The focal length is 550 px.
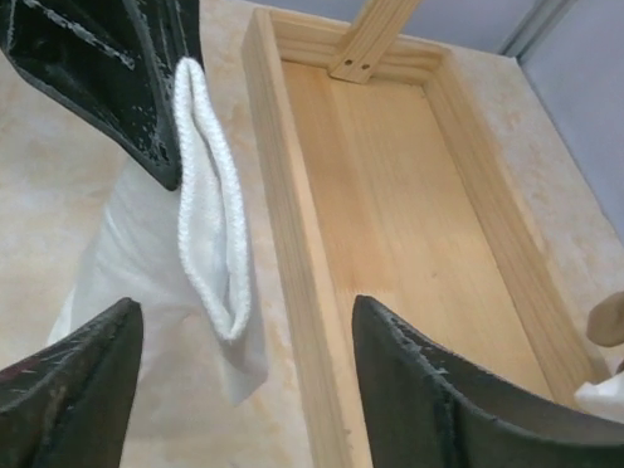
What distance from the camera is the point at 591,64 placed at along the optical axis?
727 millimetres

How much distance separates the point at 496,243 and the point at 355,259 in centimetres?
15.3

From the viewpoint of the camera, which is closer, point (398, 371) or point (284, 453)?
point (398, 371)

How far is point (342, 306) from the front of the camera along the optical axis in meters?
0.43

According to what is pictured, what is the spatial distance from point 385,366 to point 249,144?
400 mm

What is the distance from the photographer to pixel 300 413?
37.6cm

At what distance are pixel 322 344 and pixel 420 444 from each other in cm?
25.7

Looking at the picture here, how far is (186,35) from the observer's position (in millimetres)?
155

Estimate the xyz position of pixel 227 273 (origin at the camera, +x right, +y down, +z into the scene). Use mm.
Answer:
(-21, 10, 130)

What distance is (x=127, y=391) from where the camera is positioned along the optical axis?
14.2 cm

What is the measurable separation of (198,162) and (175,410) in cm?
25.5

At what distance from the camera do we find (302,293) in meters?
0.40

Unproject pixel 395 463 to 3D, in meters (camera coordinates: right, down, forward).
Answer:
(0.018, 0.051, 0.122)

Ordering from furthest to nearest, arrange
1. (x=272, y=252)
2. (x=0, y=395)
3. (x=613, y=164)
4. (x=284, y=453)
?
(x=613, y=164)
(x=272, y=252)
(x=284, y=453)
(x=0, y=395)

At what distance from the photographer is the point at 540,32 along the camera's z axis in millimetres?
797

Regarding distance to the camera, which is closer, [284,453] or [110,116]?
[110,116]

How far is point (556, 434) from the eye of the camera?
0.218ft

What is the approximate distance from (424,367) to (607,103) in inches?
28.18

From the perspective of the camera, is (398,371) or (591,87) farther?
(591,87)

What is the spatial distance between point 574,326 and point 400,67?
13.07 inches

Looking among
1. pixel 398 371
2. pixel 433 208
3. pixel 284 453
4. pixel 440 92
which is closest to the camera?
pixel 398 371

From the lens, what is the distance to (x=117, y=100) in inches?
6.31

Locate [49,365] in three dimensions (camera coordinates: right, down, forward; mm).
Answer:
(-46, 23, 92)
